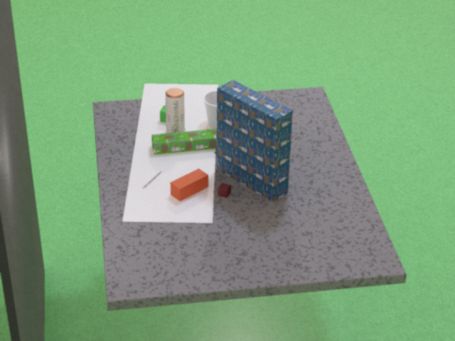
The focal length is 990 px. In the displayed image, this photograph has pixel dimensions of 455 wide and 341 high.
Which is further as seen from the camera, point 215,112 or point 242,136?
point 215,112

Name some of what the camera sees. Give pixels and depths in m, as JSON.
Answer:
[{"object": "block", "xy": [189, 185], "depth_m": 2.535}, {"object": "can", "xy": [175, 110], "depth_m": 2.729}]

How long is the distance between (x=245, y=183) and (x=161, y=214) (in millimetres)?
246

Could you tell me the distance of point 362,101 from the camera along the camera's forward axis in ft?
13.771

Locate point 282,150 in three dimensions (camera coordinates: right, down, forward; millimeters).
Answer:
(138, -49, 2472)

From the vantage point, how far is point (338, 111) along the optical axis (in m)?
4.125

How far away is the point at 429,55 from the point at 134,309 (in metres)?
2.084

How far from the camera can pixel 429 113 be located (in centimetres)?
412.4

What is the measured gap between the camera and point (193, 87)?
301.0cm

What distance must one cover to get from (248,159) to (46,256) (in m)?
1.097

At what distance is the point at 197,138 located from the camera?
8.896 feet

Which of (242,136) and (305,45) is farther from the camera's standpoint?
(305,45)

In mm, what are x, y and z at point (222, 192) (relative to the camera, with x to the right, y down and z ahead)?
(-14, 58, 2549)

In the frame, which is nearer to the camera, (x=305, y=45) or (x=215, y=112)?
(x=215, y=112)

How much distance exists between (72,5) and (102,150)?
2356mm

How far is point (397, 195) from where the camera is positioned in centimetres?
365.6

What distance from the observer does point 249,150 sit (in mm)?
2522

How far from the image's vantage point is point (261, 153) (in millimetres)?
2492
